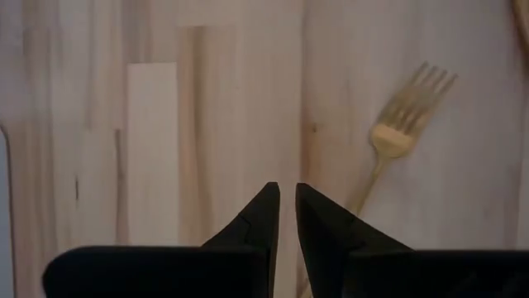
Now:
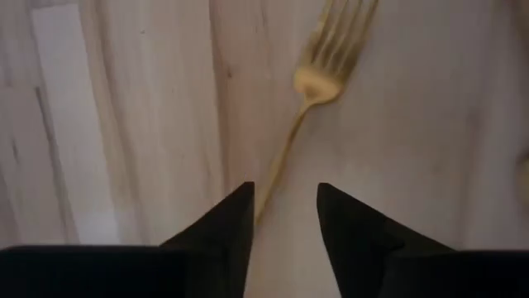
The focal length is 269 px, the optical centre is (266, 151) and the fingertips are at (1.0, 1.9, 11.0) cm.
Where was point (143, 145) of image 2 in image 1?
[221, 186]
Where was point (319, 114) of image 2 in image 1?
[393, 166]
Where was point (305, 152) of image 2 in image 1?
[378, 198]
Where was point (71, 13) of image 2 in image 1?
[169, 69]
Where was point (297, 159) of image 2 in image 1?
[371, 203]
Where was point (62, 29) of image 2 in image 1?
[156, 81]
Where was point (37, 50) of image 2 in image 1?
[126, 97]
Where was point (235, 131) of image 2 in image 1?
[315, 177]
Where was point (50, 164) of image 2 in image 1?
[116, 202]
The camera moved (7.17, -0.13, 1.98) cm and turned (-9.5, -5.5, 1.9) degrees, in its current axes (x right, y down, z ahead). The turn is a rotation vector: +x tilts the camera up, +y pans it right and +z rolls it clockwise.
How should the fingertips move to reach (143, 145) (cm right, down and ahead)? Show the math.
Same point in image 1: (221, 186)
Lens distortion: small
With the camera's turn undone = (221, 186) rotated by (9.5, 5.5, -1.9) degrees = (248, 142)
Parallax in x = 248 - 143 = 105 px
Pixels from centre = 248 - 266 = -18 px
Depth = (focal length · move right - pixels from centre · move ahead) / parallax = (269 · 7.17 - (-18) · 1.98) / 105 = (1928.73 - (-35.64)) / 105 = 1964.37 / 105 = 18.7 cm
Right of the camera = (x - centre x) · depth / focal length = (143 - 266) · 18.7 / 269 = -8.6 cm
Down from the camera = (y - centre y) · depth / focal length = (145 - 151) · 18.7 / 269 = -0.4 cm
From the fingertips = (right, down, depth) - fingertips = (-8.6, -0.4, 18.7) - (1.0, 1.9, 11.0) = (-9.6, -2.3, 7.7) cm
Between the fingers? no
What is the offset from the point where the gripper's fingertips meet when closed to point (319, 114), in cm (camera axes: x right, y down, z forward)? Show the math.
Same point in image 1: (393, 166)
Lens distortion: small
With the camera's turn undone = (393, 166) rotated by (9.5, 5.5, -1.9) degrees = (427, 116)
Parallax in x = 427 - 319 = 108 px
Pixels from centre = 427 - 266 = 161 px
Depth = (focal length · move right - pixels from centre · move ahead) / parallax = (269 · 7.17 - 161 · 1.98) / 108 = (1928.73 - 318.78) / 108 = 1609.95 / 108 = 14.9 cm
Right of the camera = (x - centre x) · depth / focal length = (319 - 266) · 14.9 / 269 = 2.9 cm
Down from the camera = (y - centre y) · depth / focal length = (114 - 151) · 14.9 / 269 = -2.0 cm
From the fingertips = (right, down, depth) - fingertips = (2.9, -2.0, 14.9) - (1.0, 1.9, 11.0) = (1.9, -3.9, 3.9) cm
Between the fingers? no
